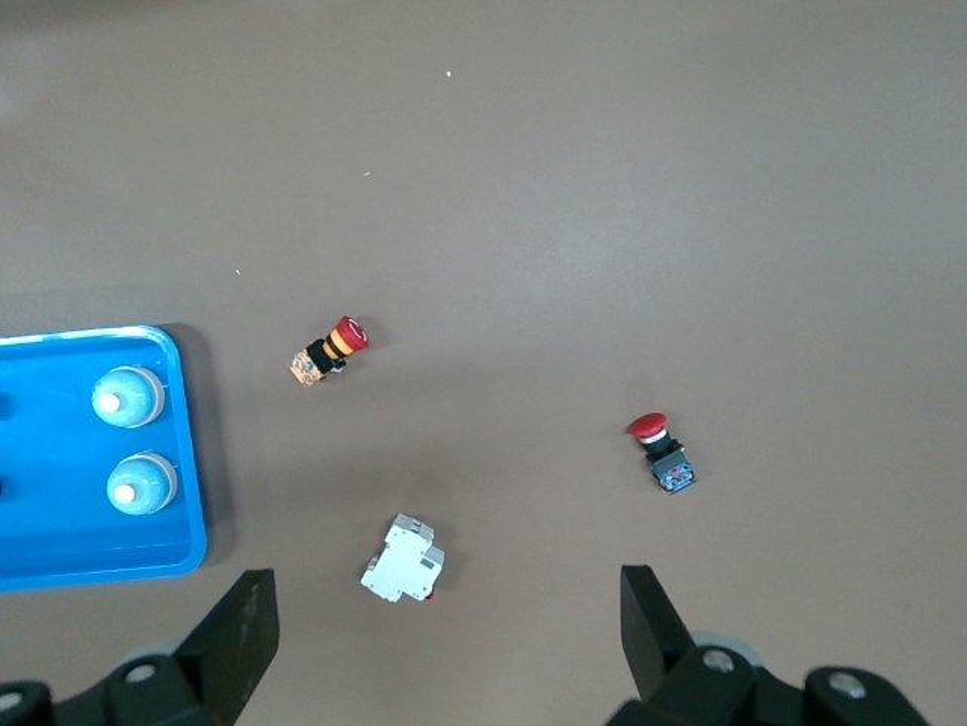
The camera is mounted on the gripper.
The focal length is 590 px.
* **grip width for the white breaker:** 6.2 centimetres
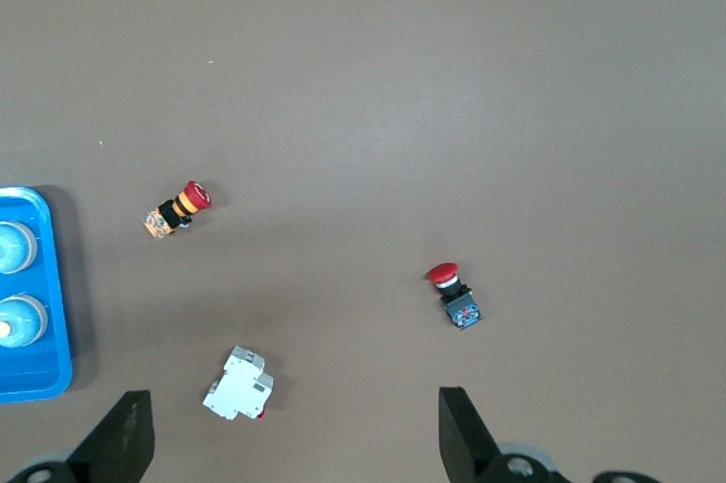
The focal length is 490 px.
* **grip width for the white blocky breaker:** 6.3 centimetres
